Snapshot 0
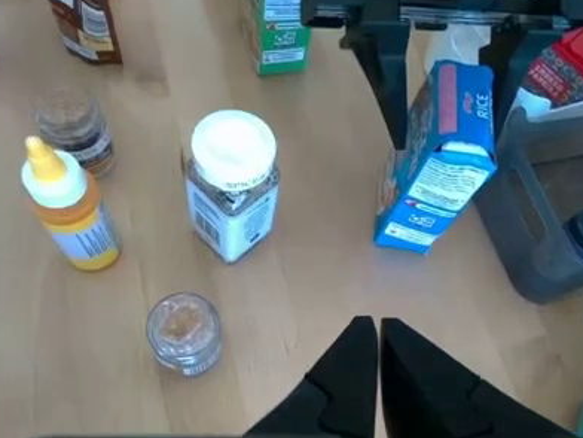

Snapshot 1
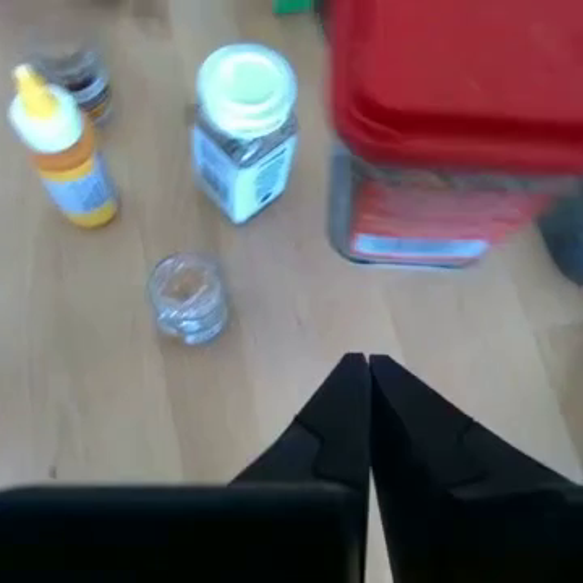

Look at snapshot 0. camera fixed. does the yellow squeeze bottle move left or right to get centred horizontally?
right

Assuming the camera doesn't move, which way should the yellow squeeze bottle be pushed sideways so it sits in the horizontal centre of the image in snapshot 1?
right

